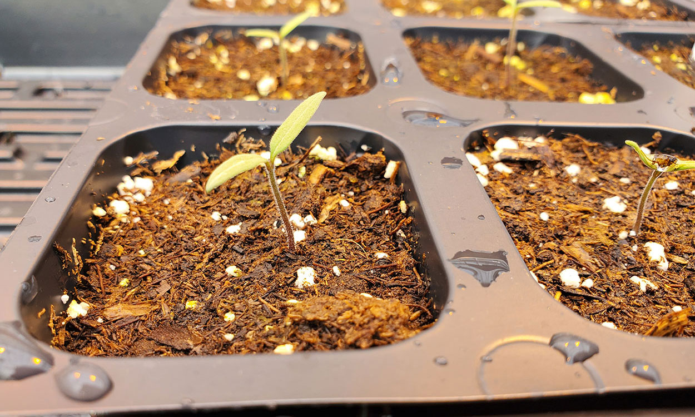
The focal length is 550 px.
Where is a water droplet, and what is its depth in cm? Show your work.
Location: (435, 119)
Opposite edges: (403, 115), (478, 121)
Size in the image = √((478 − 403)² + (121 − 115)²) = 75 px
Physical size ≈ 1.4 cm
Depth = focal length × physical size ÷ size in the image = 550 × 1.4 ÷ 75 = 10.3 cm
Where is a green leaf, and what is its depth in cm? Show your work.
Location: (294, 124)
Opposite edges: (270, 160), (322, 91)
Size in the image = √((322 − 270)² + (160 − 91)²) = 86 px
Physical size ≈ 1.1 cm
Depth = focal length × physical size ÷ size in the image = 550 × 1.1 ÷ 86 = 7.0 cm
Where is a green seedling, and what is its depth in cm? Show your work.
Location: (269, 164)
Opposite edges: (209, 191), (322, 91)
Size in the image = √((322 − 209)² + (191 − 91)²) = 151 px
Physical size ≈ 2.0 cm
Depth = focal length × physical size ÷ size in the image = 550 × 2.0 ÷ 151 = 7.3 cm
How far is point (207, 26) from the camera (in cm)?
14.3
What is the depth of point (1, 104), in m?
0.129
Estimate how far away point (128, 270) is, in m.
0.079
